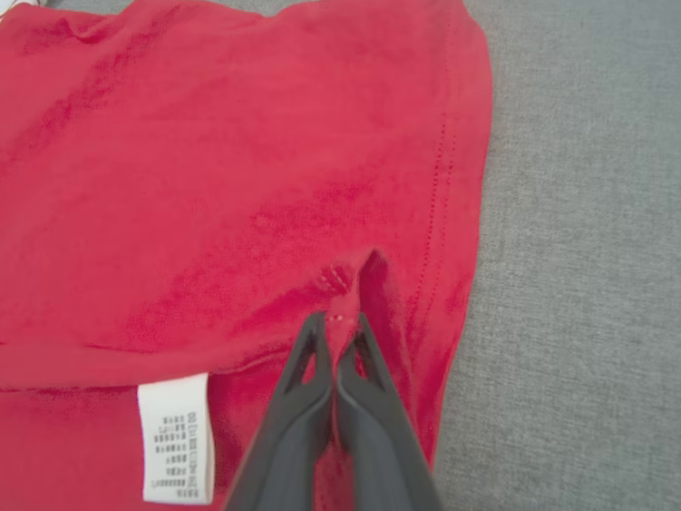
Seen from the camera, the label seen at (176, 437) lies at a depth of 12 cm.
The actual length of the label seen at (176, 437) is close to 3 cm.
